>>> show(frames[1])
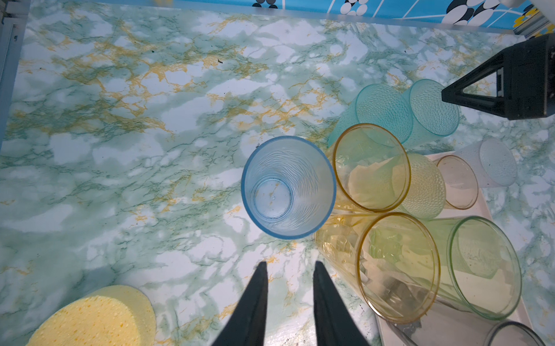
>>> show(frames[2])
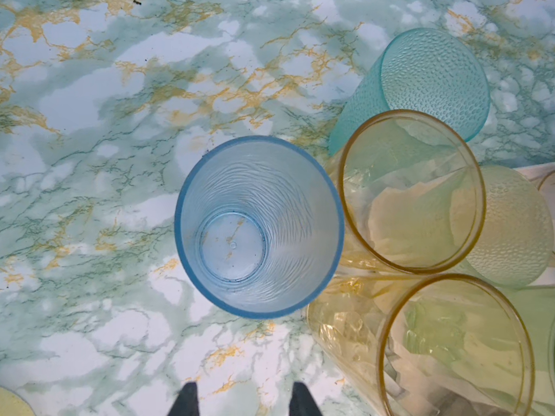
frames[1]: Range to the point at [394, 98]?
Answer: The point at [394, 98] appears at a camera distance of 25.0 cm.
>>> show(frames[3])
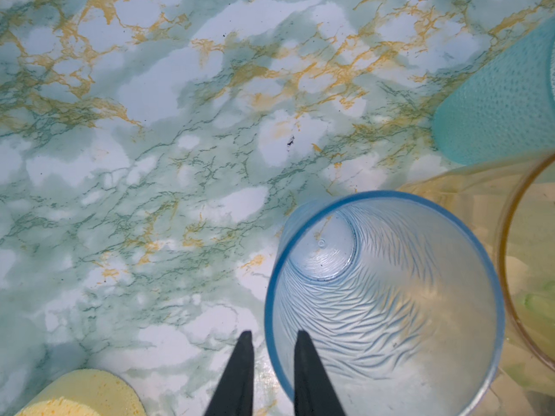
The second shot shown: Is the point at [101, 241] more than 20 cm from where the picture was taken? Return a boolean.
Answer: true
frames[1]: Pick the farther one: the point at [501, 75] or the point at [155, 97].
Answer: Seen from the camera, of the point at [501, 75] and the point at [155, 97] the further one is the point at [155, 97].
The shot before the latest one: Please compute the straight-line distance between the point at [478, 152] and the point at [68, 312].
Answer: The actual distance between the point at [478, 152] and the point at [68, 312] is close to 41.0 cm.
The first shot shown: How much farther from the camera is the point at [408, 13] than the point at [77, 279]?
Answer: The additional distance from the camera to the point at [408, 13], beyond the point at [77, 279], is 25.3 cm.
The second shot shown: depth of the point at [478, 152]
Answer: The distance from the camera to the point at [478, 152] is 37.7 cm.
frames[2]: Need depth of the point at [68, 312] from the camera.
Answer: The point at [68, 312] sits 25.9 cm from the camera.
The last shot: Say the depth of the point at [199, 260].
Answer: Looking through the camera, the point at [199, 260] is about 24.4 cm away.
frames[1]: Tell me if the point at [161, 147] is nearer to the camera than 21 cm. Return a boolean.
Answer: false
